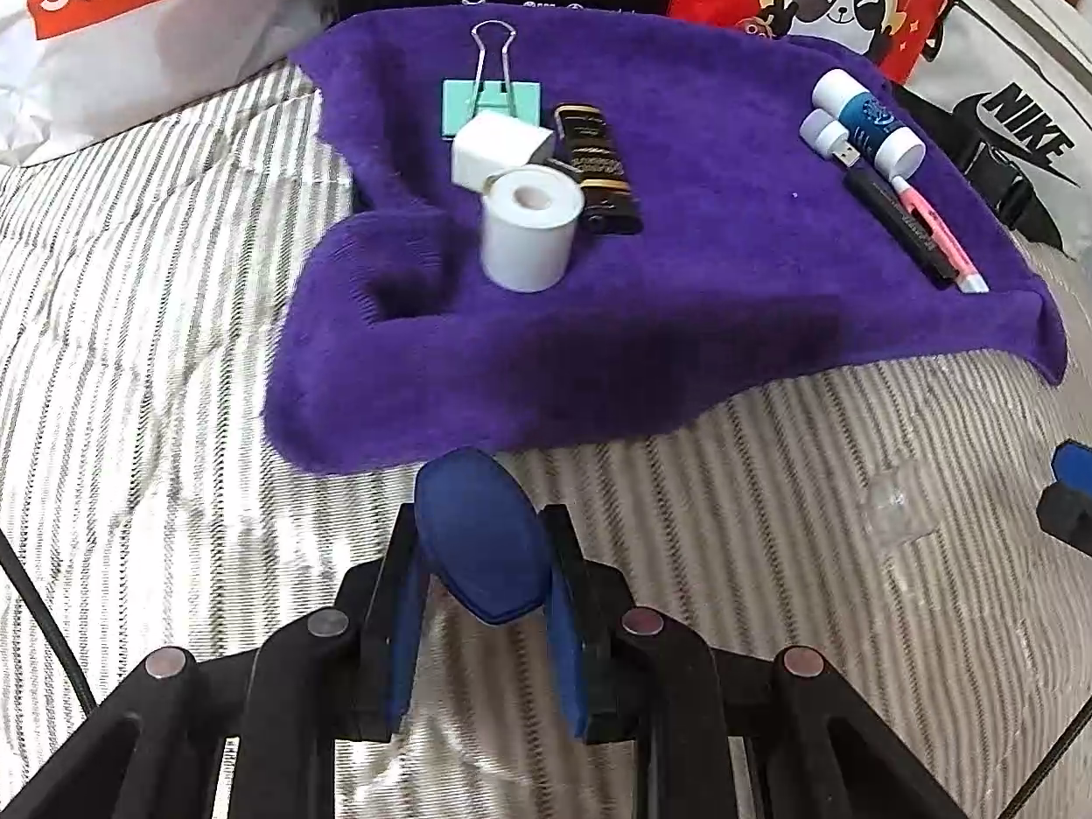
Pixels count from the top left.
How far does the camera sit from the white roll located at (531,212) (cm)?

~15.0cm

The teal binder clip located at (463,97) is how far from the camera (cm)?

~20.3cm

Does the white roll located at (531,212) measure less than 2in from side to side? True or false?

true

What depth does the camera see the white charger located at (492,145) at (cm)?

~17.3cm

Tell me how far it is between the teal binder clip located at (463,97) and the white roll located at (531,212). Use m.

~0.091m

